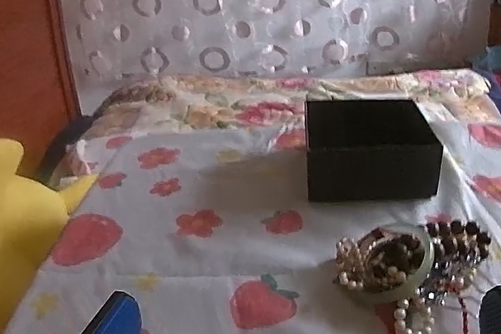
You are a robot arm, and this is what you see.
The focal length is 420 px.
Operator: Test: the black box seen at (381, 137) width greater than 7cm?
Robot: Yes.
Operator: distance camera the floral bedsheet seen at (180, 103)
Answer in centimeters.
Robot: 130.5cm.
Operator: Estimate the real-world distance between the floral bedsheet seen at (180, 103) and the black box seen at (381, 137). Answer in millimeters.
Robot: 972mm.
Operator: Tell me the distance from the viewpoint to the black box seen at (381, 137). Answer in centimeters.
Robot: 49.5cm.
